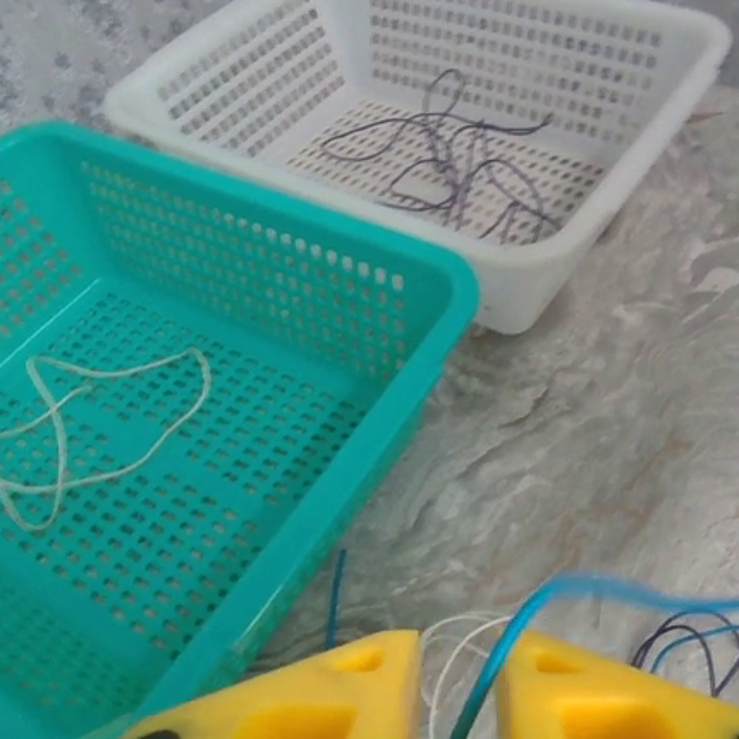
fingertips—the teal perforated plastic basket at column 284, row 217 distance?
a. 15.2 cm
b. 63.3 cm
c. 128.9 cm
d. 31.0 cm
d. 31.0 cm
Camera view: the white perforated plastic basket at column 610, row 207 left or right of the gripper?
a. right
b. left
a. right
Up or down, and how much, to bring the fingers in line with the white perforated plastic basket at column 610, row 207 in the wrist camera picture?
Up 2.0 cm
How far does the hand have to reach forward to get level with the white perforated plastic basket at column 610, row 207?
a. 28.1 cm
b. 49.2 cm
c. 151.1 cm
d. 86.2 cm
a. 28.1 cm
